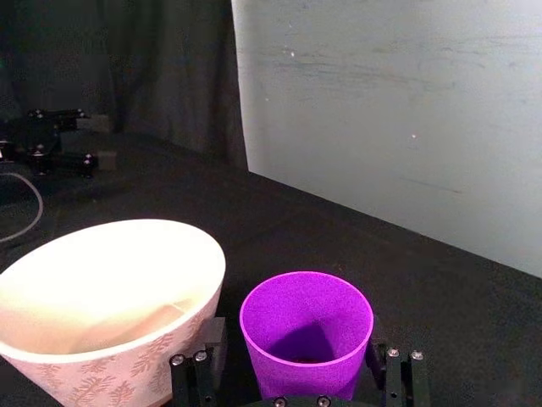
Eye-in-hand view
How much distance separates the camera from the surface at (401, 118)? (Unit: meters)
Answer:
Somewhere near 0.655 meters.
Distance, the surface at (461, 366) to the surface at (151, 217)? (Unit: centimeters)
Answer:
~36.6 centimeters
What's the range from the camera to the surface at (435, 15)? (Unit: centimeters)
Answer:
It's 56.2 centimeters away.
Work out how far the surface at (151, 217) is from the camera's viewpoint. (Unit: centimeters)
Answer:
Roughly 43.4 centimeters from the viewpoint.
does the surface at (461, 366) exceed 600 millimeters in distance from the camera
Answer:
No
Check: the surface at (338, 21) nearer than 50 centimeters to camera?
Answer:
No
